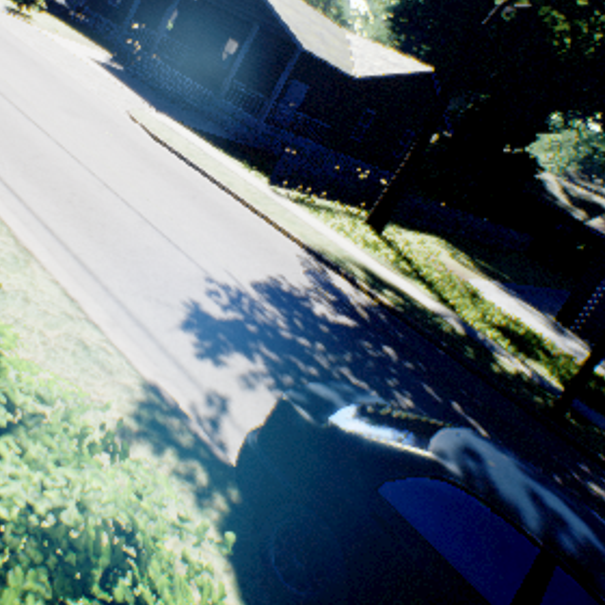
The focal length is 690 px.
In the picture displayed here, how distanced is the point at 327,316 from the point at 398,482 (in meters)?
7.34

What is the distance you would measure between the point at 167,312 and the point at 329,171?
1534 cm

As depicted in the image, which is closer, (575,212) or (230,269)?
(230,269)

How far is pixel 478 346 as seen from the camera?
16.4 meters

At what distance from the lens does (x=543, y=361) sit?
62.1 feet

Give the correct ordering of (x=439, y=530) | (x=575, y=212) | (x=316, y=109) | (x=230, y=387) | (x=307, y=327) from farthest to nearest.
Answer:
(x=575, y=212)
(x=316, y=109)
(x=307, y=327)
(x=230, y=387)
(x=439, y=530)

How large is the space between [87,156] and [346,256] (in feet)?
23.3

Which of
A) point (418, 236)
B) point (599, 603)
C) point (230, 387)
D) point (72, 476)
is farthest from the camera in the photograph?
point (418, 236)

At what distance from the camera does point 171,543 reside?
543 centimetres

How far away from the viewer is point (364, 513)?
5479mm

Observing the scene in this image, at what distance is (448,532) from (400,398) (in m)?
5.81

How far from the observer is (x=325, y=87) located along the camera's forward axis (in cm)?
3143

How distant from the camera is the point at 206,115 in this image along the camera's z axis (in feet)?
97.5

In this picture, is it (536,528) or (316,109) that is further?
(316,109)

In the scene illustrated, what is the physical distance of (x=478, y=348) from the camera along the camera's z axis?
53.3 ft

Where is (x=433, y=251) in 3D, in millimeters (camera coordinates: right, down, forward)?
(4706, -2065, 26837)

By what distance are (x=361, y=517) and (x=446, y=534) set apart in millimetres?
565

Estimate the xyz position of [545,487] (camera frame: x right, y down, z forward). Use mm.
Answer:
(1774, 1309, 5998)

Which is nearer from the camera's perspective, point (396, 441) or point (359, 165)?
point (396, 441)

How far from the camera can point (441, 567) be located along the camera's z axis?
5.26 m

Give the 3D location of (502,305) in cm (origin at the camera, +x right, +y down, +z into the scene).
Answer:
(624, -13, 2397)

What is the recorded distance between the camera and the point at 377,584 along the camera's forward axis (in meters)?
5.41

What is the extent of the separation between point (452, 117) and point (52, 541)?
5592 cm
